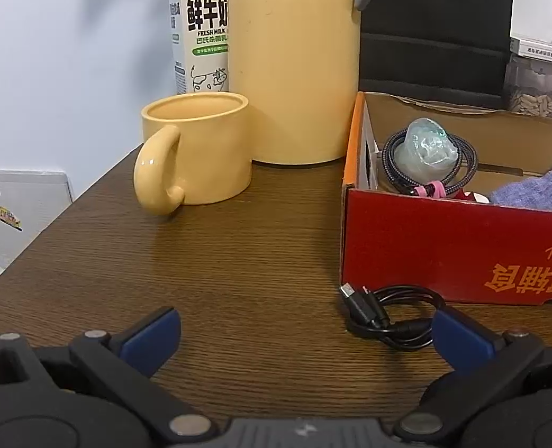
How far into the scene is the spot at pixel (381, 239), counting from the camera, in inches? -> approximately 8.0 inches
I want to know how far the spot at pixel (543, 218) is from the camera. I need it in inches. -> approximately 6.8 inches
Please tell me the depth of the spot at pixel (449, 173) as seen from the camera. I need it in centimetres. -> approximately 31.2 centimetres
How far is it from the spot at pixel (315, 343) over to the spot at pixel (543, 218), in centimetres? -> approximately 13.8 centimetres
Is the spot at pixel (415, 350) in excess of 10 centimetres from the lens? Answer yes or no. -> yes
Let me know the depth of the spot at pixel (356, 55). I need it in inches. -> approximately 14.4 inches
